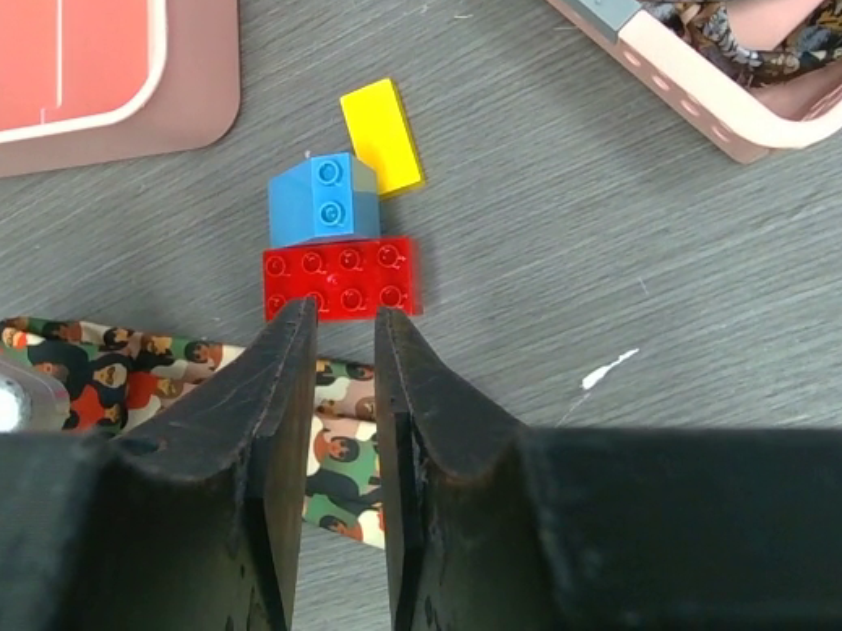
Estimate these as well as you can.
In this picture, how far from the camera is the red block near (352, 274) in cm? Round it. 28 centimeters
